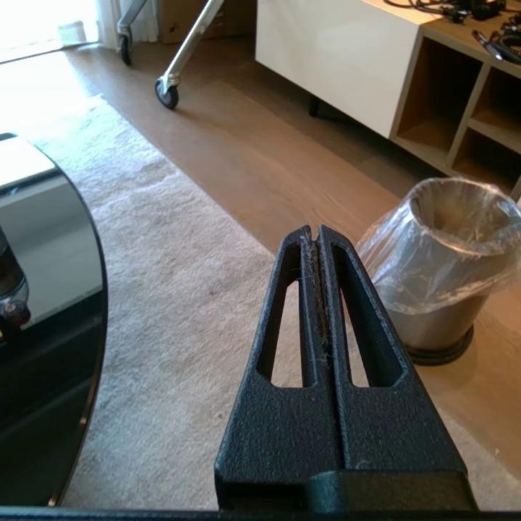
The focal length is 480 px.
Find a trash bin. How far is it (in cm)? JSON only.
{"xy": [447, 268], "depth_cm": 73.7}
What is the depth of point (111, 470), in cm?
77.2
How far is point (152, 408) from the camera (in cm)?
84.8
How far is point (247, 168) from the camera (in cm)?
136.2
